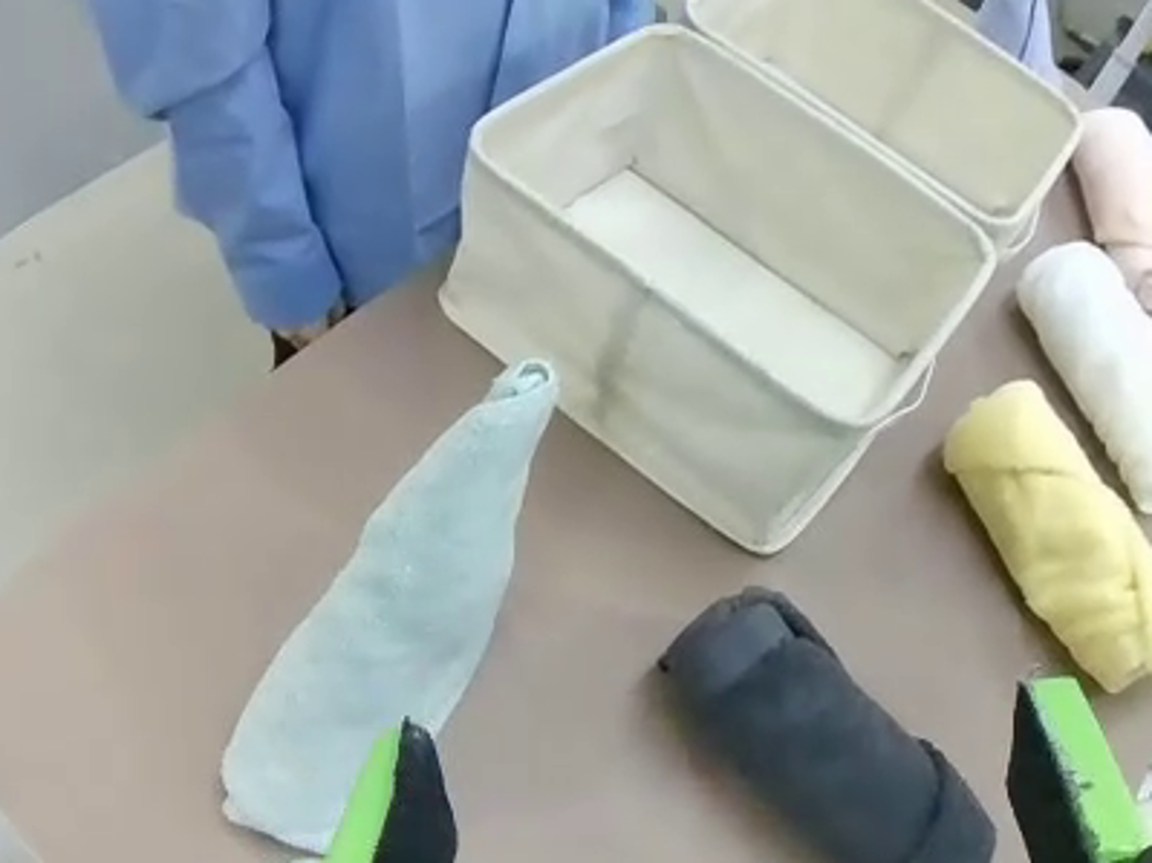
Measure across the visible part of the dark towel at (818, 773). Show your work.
Actual size ≈ 7.4 cm
Edges: (780, 812), (883, 710)
Size in pixels = √((883 − 780)² + (812 − 710)²) = 145 px
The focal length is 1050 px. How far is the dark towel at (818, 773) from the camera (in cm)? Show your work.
Depth = focal length × actual size ÷ size in pixels = 1050 × 7.4 ÷ 145 = 53.6 cm
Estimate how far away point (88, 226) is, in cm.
171.4
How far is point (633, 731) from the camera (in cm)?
55.2
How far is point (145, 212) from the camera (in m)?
1.764
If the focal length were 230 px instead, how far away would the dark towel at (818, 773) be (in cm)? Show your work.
Depth = focal length × actual size ÷ size in pixels = 230 × 7.4 ÷ 145 = 11.7 cm
